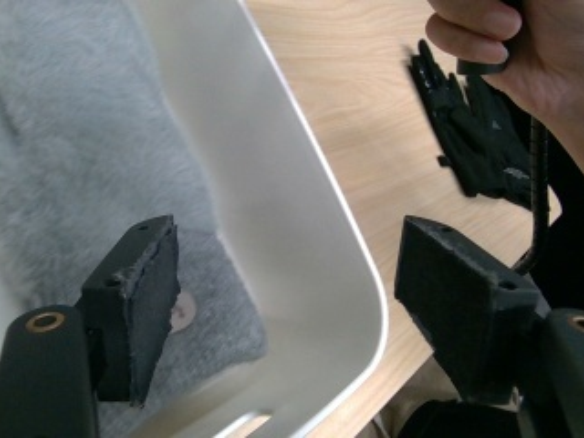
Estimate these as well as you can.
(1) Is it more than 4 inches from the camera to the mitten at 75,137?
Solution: yes
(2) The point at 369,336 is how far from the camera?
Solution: Maybe 17.5 centimetres.
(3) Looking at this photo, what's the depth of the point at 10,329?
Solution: Approximately 5.8 centimetres.
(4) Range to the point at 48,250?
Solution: Maybe 14.2 centimetres.
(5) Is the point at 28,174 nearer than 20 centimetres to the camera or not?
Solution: yes
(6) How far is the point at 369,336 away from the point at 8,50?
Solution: Roughly 20.3 centimetres in a straight line.
